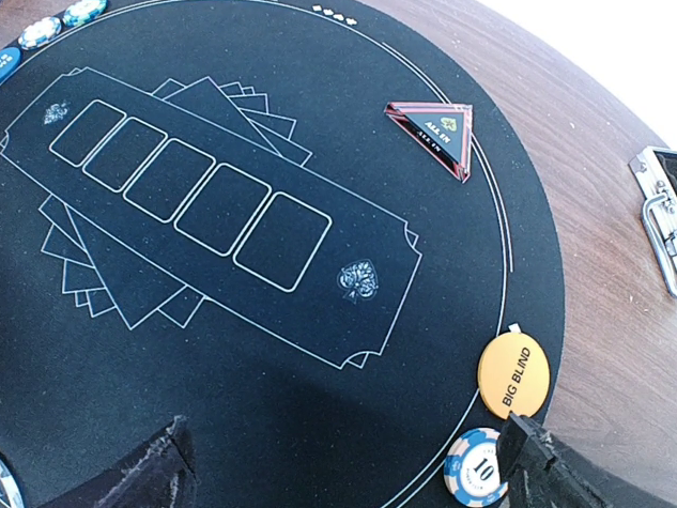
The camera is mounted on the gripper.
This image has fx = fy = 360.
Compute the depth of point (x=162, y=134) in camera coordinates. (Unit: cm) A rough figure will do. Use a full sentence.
Looking through the camera, point (x=162, y=134) is about 18 centimeters away.
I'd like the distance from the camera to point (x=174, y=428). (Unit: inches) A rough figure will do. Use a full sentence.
Measured from the camera, point (x=174, y=428) is 3 inches away.
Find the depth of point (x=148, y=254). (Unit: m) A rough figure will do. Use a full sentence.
In this image, the depth of point (x=148, y=254) is roughly 0.16 meters.
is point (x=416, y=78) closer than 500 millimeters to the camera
Yes.
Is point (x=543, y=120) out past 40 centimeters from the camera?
No.
